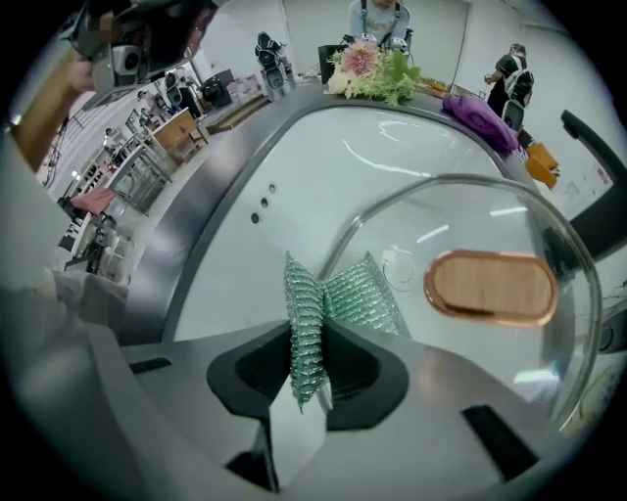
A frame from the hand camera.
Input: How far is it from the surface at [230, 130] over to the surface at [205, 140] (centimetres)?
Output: 56.4 cm
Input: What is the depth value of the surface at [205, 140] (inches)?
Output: 84.7 in
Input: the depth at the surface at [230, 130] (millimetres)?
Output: 2211 mm
